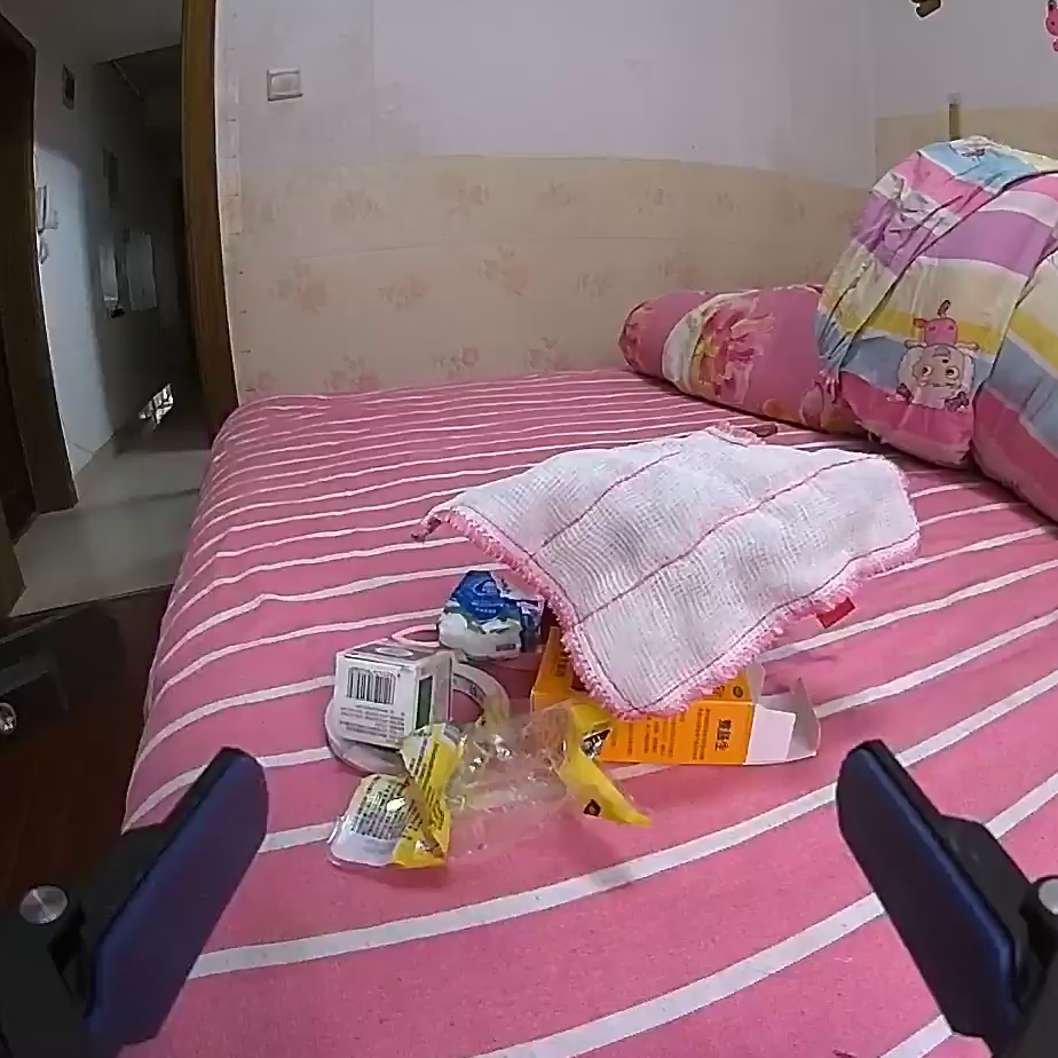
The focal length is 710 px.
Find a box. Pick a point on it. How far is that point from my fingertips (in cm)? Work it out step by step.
Where the fingertips would meet: pixel (559, 755), depth ~ 12.9 cm
Box: pixel (394, 689), depth ~ 32.5 cm
Forward = object depth - fingertip depth = 32.5 - 12.9 = 19.6 cm
Right of the fingertips ~ -7.6 cm
Down from the fingertips ~ 2.5 cm
Distance = sqrt(forward**2 + right**2 + down**2) = sqrt(19.6**2 + (-7.6)**2 + 2.5**2) = 21.2 cm
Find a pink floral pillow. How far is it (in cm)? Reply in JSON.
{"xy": [744, 348], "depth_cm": 106.0}
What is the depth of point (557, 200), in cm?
168.8
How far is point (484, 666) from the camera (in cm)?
41.3
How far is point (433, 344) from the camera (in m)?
1.719
